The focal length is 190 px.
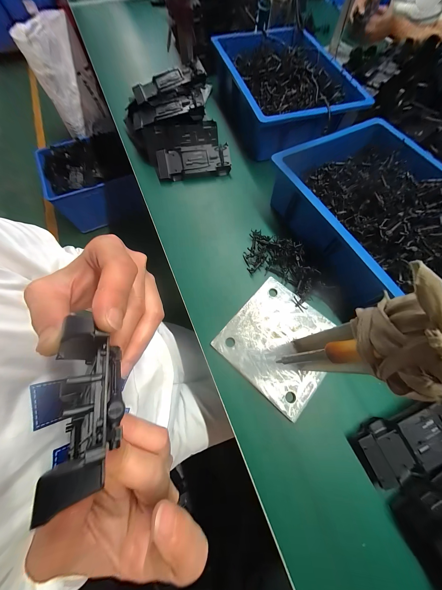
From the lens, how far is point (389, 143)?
0.420 meters

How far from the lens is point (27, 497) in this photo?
17.5 centimetres

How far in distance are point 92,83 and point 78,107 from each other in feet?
1.044

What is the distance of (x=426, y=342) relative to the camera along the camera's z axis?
0.422 ft

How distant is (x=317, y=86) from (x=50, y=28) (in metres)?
1.798

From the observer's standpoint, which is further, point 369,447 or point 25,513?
point 369,447

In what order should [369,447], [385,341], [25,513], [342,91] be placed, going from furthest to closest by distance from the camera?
[342,91] > [369,447] > [25,513] > [385,341]

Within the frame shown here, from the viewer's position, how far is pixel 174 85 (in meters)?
0.509

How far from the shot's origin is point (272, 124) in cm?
45.6

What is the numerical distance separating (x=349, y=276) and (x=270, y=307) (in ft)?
0.510

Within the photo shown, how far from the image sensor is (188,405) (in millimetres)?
460

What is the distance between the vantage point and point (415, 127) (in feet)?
1.654

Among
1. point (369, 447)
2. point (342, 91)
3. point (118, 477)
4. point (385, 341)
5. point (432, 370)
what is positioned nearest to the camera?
point (118, 477)

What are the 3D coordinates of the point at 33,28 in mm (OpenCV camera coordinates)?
(-1123, -1593, 1121)

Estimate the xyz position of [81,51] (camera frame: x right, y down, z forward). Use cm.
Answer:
(-101.6, -176.2, 135.9)

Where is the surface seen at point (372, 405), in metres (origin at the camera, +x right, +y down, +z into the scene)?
(0.263, 0.191, 0.324)

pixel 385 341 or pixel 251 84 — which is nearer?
pixel 385 341

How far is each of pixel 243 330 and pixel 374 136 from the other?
1.725 feet

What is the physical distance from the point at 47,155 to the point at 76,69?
867 millimetres

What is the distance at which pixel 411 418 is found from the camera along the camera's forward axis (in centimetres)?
29.9

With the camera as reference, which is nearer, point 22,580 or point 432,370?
point 432,370

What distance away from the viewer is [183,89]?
509 millimetres

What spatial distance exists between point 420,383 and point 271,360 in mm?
228
